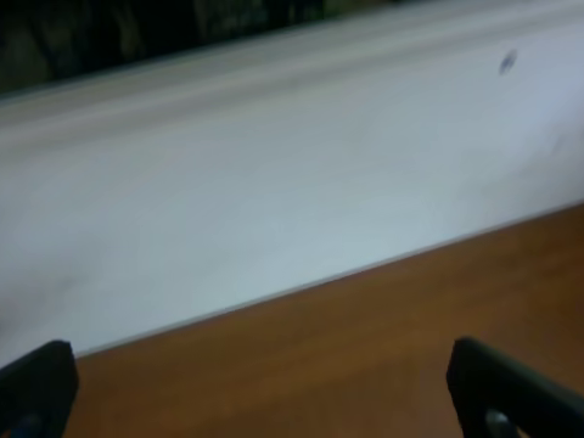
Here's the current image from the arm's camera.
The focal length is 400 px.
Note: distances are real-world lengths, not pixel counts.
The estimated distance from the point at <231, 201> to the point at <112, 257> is 0.158 metres.
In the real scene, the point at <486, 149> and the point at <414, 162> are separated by 0.108 metres, point to point.
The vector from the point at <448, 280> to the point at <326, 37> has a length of 0.436 metres.
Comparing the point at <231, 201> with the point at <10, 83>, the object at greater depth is the point at <231, 201>.
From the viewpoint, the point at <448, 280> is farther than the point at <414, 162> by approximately 0.130 metres.
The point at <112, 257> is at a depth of 0.455 metres.
